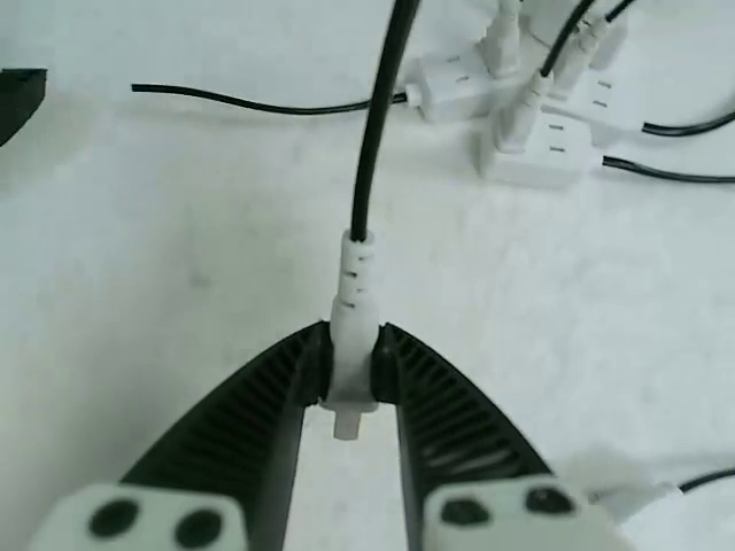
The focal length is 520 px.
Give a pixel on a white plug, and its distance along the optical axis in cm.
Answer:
(354,288), 12.1 cm

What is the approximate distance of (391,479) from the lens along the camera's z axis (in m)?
0.208

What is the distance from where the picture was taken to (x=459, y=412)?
0.099 metres

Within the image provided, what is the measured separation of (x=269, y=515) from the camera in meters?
0.085

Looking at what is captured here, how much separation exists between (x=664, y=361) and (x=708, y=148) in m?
0.120

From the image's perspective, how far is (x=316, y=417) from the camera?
216 mm

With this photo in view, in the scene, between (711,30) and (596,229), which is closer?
(596,229)

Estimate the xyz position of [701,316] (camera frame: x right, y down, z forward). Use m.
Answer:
(0.154, 0.022, 0.237)

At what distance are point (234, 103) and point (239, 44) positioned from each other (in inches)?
1.93

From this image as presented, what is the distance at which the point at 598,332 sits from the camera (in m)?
0.233

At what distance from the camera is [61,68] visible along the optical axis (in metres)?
0.280

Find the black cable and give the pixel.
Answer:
(377, 115)

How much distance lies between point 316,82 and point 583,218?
0.153m

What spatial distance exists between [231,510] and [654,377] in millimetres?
211

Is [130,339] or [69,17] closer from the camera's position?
[130,339]

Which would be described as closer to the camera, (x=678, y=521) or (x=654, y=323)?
(x=678, y=521)

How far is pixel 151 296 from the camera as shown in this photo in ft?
0.762

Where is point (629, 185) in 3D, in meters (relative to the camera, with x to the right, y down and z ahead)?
(0.133, -0.041, 0.260)

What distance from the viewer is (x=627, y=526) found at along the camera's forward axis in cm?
20.5
